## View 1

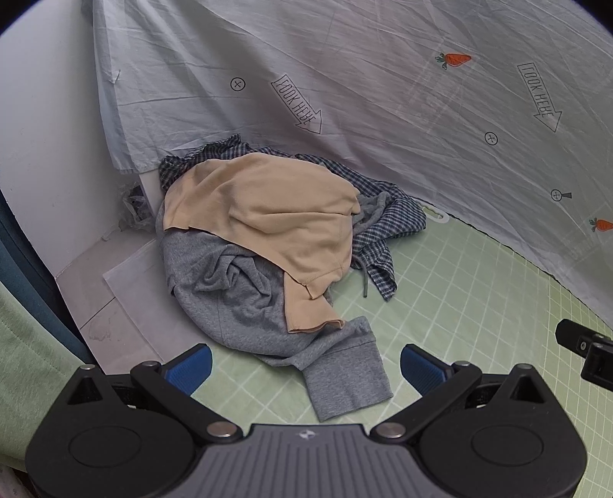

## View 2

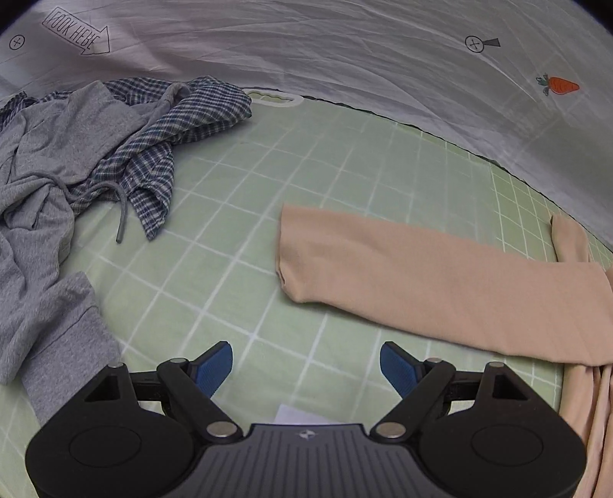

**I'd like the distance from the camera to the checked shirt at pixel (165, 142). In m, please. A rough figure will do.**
0.24m

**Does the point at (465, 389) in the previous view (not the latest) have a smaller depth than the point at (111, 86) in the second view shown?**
Yes

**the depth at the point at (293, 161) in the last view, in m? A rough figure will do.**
0.27m

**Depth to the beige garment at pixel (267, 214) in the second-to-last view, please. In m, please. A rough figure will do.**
0.35m

